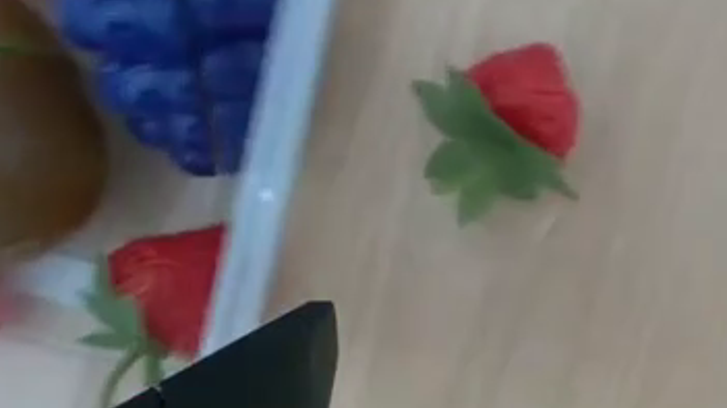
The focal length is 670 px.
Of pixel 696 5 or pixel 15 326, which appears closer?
pixel 696 5

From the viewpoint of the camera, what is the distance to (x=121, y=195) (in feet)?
0.614

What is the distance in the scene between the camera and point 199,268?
169 millimetres

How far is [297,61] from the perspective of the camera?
0.423 feet

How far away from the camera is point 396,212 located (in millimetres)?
176

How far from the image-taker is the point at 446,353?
0.174 m

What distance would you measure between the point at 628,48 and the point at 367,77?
0.068 metres

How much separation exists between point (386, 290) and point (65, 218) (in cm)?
7.7

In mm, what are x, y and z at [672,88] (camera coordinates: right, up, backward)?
(80, 30, -163)

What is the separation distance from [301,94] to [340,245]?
0.192 ft

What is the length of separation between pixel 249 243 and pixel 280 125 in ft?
0.078

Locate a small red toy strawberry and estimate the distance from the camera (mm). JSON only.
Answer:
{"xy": [508, 121], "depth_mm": 143}

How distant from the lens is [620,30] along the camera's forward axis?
165 mm

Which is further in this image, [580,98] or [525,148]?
[580,98]

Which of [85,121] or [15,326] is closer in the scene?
[85,121]

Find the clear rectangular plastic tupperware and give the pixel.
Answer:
(299, 48)

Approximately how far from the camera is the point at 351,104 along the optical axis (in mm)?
178

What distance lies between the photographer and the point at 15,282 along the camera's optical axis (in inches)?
7.59

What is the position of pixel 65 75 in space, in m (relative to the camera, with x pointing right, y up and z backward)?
(-0.065, 0.029, -0.164)
